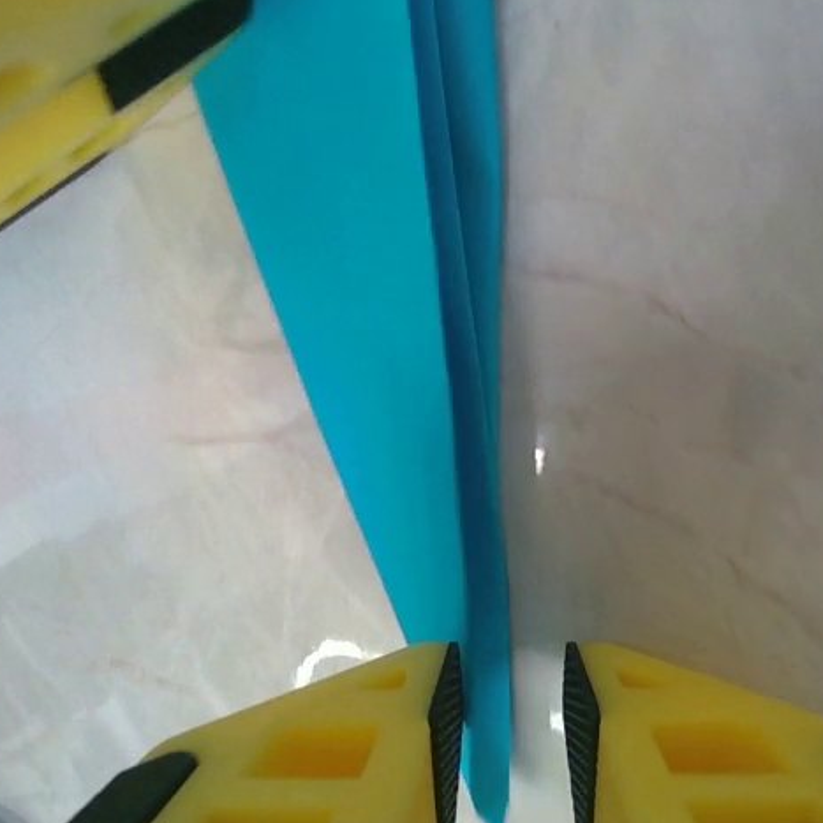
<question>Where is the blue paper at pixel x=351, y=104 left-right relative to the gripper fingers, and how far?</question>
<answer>0.020 m left</answer>
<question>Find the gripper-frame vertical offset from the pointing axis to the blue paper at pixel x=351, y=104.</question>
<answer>0.070 m up</answer>
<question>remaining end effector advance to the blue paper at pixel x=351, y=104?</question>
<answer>approx. 0.023 m</answer>
